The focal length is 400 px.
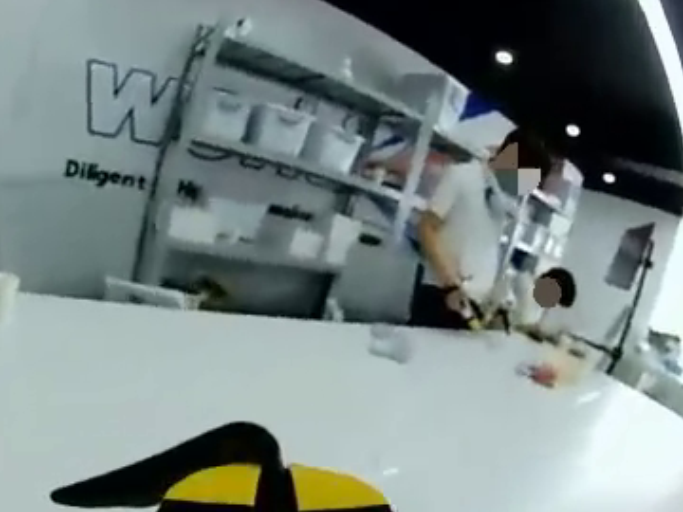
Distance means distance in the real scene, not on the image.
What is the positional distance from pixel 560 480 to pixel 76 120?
2651 mm

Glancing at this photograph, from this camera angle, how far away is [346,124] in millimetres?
2977

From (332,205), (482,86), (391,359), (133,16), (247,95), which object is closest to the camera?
(391,359)

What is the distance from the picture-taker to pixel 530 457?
696mm

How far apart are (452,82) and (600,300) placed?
3.668 m

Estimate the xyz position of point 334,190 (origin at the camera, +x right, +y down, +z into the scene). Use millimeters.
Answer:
(-46, -504, 3083)

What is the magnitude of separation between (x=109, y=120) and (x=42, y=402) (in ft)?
6.985

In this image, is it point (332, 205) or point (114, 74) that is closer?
point (114, 74)

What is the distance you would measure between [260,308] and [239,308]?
166 mm

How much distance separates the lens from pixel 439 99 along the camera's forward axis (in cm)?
265.8

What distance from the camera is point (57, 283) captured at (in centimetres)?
90.9

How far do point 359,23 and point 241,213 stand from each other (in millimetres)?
1825

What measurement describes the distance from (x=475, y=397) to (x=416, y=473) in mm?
441

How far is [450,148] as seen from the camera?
10.497 feet

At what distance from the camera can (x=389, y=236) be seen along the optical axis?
8.909ft

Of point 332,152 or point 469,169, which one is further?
point 332,152

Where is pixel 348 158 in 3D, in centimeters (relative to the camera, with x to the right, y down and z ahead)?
(4.8, -58.2, 236.0)

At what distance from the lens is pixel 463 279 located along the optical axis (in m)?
1.489

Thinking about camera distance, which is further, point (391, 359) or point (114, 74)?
point (114, 74)

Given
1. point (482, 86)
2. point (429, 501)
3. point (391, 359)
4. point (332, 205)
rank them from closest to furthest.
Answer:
point (429, 501), point (391, 359), point (332, 205), point (482, 86)

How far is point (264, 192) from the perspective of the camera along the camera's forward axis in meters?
2.742

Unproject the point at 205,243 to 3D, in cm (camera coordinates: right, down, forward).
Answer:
(-69.7, -6.9, 199.9)

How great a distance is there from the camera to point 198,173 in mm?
2425
